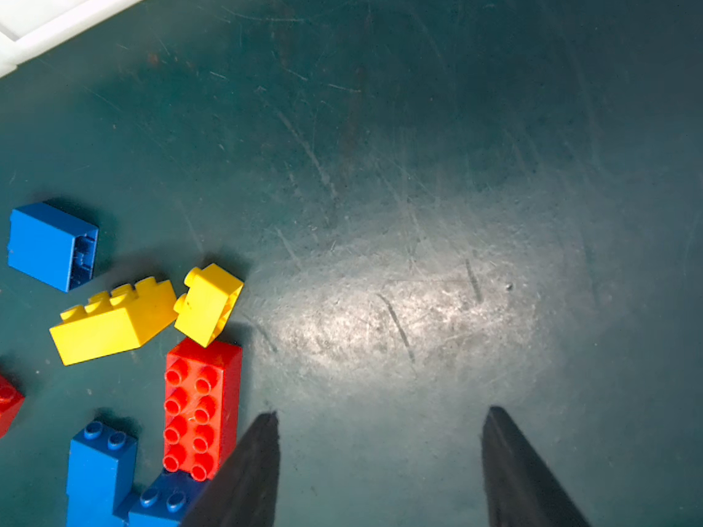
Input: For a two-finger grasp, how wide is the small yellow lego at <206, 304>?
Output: 0.024 meters.
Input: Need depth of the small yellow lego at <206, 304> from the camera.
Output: 0.204 meters.
